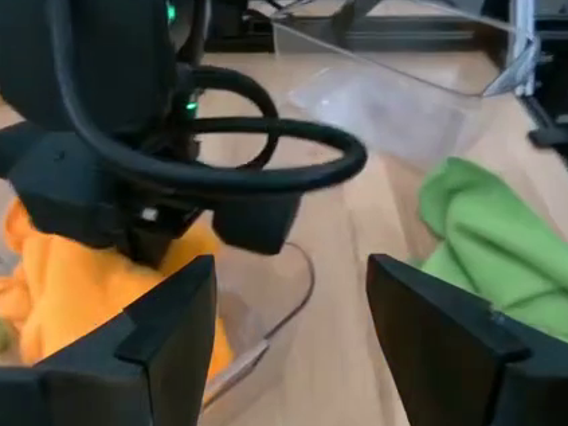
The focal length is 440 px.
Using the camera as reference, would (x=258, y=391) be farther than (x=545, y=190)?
No

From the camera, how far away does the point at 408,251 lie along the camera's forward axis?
0.39 metres

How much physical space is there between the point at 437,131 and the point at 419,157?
44 millimetres

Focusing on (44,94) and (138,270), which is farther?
(138,270)

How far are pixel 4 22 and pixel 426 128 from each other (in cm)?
37.6

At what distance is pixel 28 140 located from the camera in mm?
239

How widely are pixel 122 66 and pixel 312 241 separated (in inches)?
10.84

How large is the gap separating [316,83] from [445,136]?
153 millimetres

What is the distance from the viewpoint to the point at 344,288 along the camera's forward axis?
0.36 metres

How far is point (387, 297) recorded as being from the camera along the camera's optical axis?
9.7 cm

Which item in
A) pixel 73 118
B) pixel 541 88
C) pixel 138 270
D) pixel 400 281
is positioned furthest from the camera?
pixel 541 88

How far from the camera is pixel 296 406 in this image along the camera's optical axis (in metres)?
0.29

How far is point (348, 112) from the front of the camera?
1.586 ft

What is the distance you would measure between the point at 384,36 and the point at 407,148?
0.24 meters

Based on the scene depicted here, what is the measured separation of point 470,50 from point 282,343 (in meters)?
0.53

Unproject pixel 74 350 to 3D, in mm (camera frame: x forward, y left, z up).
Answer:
(61, 30, -20)

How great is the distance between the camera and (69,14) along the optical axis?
126 millimetres

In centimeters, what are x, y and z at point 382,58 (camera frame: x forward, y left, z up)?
(61.7, -13.6, 21.7)

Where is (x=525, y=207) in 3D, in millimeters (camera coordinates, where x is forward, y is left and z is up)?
(368, -196, 5)

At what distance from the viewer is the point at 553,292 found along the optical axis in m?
0.32

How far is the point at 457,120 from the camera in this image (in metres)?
0.40

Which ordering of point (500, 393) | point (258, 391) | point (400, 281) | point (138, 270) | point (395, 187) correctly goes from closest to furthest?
1. point (500, 393)
2. point (400, 281)
3. point (138, 270)
4. point (258, 391)
5. point (395, 187)

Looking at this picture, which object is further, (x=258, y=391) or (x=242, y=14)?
(x=242, y=14)
